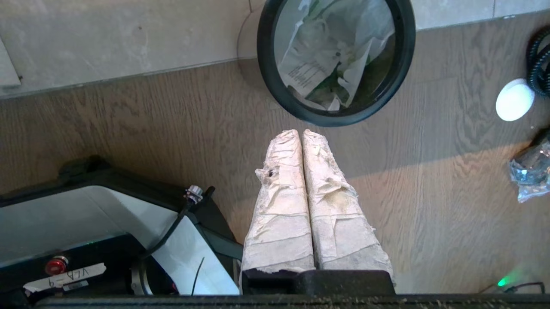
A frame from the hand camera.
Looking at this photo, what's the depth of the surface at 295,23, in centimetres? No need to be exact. Roughly 37 cm
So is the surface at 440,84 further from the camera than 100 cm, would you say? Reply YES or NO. NO
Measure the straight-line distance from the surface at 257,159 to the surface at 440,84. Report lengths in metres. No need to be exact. Roughly 0.54 m
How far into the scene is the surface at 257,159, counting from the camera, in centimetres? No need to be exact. Roughly 74 cm
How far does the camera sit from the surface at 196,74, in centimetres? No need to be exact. Roughly 65 cm
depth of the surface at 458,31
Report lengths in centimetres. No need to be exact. Roughly 73 cm
